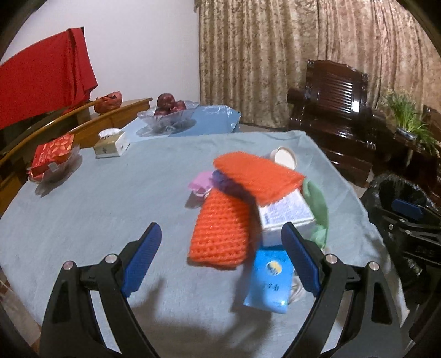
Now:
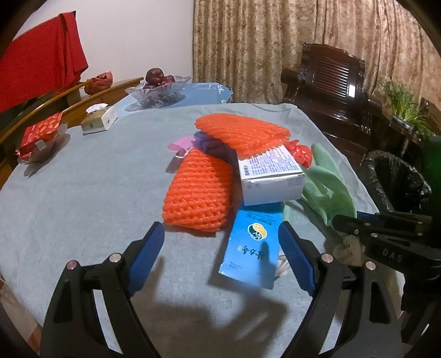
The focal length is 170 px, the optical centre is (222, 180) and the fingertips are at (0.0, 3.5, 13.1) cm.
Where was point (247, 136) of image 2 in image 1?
[266, 185]
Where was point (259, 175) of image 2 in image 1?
[278, 223]
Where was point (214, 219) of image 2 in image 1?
[236, 257]
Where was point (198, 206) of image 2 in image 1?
[222, 246]
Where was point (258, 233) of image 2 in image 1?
[275, 269]
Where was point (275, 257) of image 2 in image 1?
[288, 288]
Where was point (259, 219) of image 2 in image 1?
[275, 257]
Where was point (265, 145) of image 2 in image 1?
[282, 192]
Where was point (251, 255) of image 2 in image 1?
[269, 288]
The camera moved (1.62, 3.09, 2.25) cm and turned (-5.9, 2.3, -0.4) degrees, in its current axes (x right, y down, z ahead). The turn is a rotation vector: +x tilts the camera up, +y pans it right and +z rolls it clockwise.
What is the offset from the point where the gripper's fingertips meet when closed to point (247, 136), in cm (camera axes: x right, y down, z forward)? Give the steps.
Match in image 1: (266, 185)
Lens distortion: small
Corrected for the turn = (266, 185) rotated by (5.9, -2.3, 0.4) degrees = (259, 168)
Disparity in y = 168 - 136 = 32 px
Pixels from centre = 168 - 180 = -12 px
Depth = (focal length * move down - pixels from centre * move ahead) / disparity = (170 * 3.09 - (-12) * 2.25) / 32 = (525.3 - (-27)) / 32 = 552.3 / 32 = 17.3 cm
Right of the camera: about 2.7 cm
Down from the camera: about -4.5 cm
From the fingertips = (right, down, depth) - fingertips = (2.7, -4.5, 17.3) - (0.0, 3.5, 13.1) = (2.7, -8.0, 4.2) cm
Would closing now pinch that exact spot? no
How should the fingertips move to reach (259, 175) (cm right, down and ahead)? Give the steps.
Match in image 1: (278, 223)
Lens distortion: too large to triangulate
Depth by eye: about 13.8 cm
Right of the camera = (x - centre x) * depth / focal length = (259 - 222) * 13.8 / 170 = 3.0 cm
Down from the camera = (y - centre y) * depth / focal length = (175 - 180) * 13.8 / 170 = -0.4 cm
From the fingertips = (right, down, depth) - fingertips = (3.0, -0.4, 13.8) - (0.0, 3.5, 13.1) = (3.0, -3.9, 0.7) cm
Would closing now pinch that exact spot? no
